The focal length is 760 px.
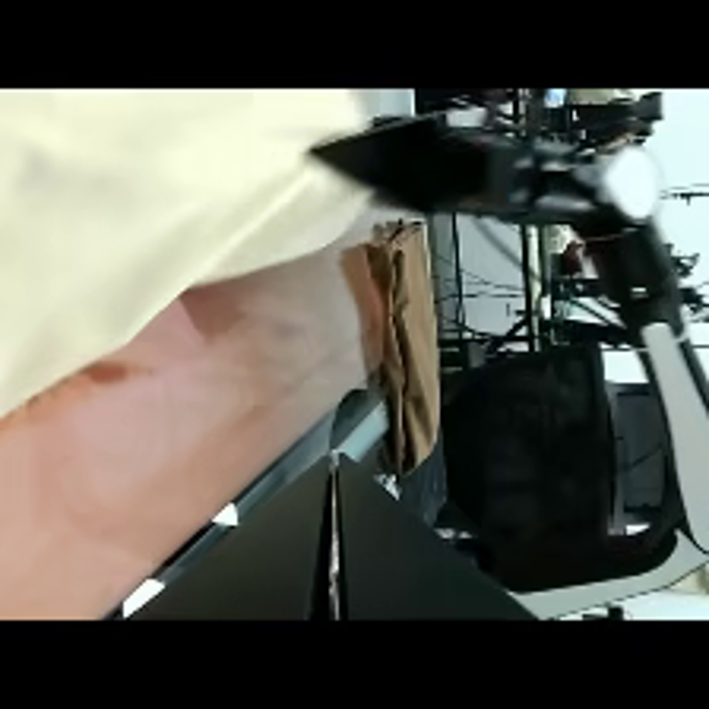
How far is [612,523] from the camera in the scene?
63.55 inches

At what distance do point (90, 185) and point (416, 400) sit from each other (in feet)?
2.131

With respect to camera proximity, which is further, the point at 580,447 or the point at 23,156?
the point at 580,447

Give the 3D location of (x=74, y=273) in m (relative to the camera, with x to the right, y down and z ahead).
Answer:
(-0.150, -0.054, 0.446)

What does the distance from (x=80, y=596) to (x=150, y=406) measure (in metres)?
0.132

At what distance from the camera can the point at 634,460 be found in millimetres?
1658

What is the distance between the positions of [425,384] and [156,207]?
0.606 metres

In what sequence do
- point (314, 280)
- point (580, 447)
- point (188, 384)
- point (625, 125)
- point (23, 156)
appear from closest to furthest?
point (23, 156), point (188, 384), point (314, 280), point (580, 447), point (625, 125)

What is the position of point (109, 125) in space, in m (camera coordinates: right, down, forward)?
(-0.137, -0.150, 0.470)

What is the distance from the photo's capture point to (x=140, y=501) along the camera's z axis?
517 mm

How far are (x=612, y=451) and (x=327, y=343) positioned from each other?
3.298 feet

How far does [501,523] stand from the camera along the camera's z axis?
67.29 inches

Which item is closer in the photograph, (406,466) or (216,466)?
(216,466)

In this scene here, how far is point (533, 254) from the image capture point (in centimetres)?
250.4

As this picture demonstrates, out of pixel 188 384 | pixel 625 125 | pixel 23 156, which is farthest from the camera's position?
pixel 625 125

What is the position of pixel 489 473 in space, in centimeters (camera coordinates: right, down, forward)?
(36.3, 24.6, 174.1)

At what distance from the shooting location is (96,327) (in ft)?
1.522

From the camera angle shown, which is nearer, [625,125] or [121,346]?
[121,346]

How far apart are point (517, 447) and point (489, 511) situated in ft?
0.520

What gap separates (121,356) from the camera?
19.52 inches

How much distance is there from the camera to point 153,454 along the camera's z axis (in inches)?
20.84

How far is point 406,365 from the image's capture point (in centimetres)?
100.5

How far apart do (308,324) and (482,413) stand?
107.7 centimetres
